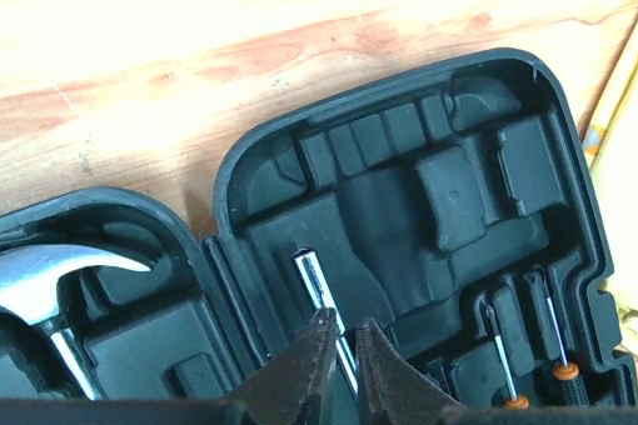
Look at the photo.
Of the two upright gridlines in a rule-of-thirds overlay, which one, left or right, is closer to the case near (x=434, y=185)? Right.
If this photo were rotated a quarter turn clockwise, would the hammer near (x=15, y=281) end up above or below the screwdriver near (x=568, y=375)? Above.
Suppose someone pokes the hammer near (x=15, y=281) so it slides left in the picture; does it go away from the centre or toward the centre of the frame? Away from the centre.
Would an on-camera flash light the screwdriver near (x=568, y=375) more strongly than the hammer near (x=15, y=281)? No.
